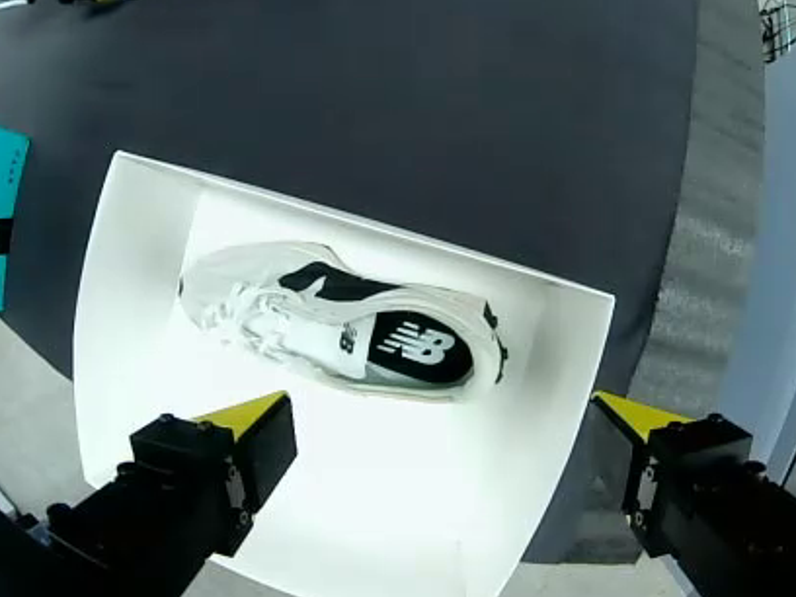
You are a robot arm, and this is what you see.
The real width of the shoe seen at column 283, row 301 is roughly 82 millimetres.
